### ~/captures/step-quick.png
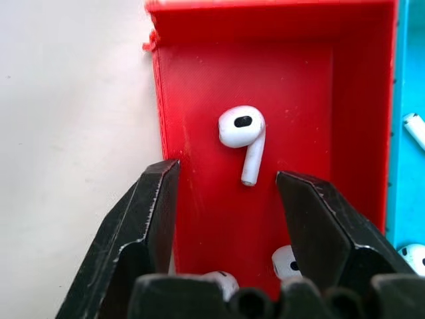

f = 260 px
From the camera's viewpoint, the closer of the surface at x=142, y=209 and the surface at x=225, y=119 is the surface at x=142, y=209.
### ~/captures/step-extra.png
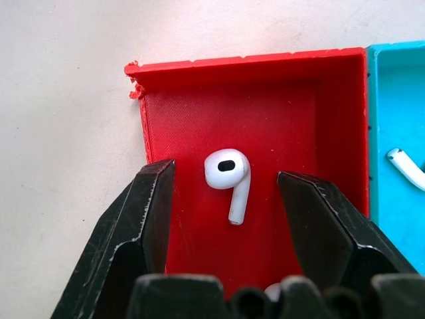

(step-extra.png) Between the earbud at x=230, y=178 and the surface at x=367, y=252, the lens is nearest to the surface at x=367, y=252.
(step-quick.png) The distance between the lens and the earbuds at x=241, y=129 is 9.5 cm.
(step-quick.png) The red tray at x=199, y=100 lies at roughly 10.4 cm from the camera.
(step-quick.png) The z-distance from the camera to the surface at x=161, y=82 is 10.3 cm.
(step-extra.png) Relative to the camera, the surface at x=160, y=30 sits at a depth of 10.9 cm.
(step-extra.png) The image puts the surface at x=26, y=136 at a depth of 10.9 cm.
